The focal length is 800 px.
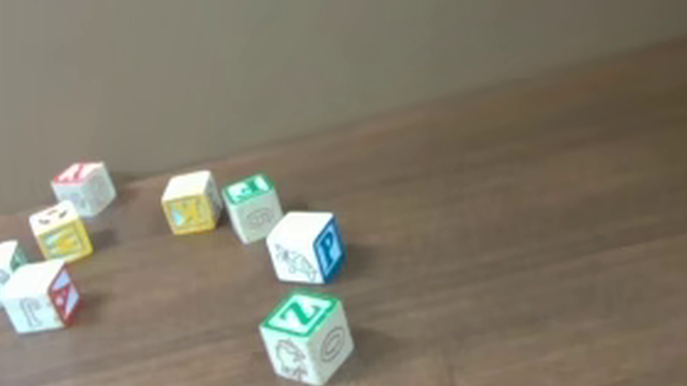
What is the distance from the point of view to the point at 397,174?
1.793ft

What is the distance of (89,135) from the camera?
0.62m

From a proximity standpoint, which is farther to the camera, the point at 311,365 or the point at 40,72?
the point at 40,72

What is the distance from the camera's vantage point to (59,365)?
1.480 feet

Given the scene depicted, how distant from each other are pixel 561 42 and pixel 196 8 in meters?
0.29

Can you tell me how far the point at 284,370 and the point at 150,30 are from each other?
0.31 meters

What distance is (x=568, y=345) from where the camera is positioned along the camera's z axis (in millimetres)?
367

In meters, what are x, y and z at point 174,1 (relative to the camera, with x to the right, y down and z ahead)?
(-0.124, -0.142, 0.582)

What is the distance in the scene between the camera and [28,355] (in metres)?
0.47

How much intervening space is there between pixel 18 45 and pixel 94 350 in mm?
256

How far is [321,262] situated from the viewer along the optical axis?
0.45 m

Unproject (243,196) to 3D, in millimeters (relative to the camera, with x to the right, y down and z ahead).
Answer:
(-63, 1, 511)

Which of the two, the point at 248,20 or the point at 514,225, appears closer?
the point at 514,225

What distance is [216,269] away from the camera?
1.632 feet

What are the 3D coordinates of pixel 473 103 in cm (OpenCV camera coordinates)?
(10.2, -7.1, 61.7)

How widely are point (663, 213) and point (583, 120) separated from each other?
0.13m

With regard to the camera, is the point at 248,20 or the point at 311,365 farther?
the point at 248,20

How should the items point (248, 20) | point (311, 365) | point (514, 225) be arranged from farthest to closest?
point (248, 20) > point (514, 225) > point (311, 365)

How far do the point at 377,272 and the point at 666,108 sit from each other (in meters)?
0.24

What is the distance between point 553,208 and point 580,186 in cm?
2.8

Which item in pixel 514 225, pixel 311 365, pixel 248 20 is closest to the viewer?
pixel 311 365

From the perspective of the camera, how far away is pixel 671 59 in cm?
60.1

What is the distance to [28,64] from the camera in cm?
59.4
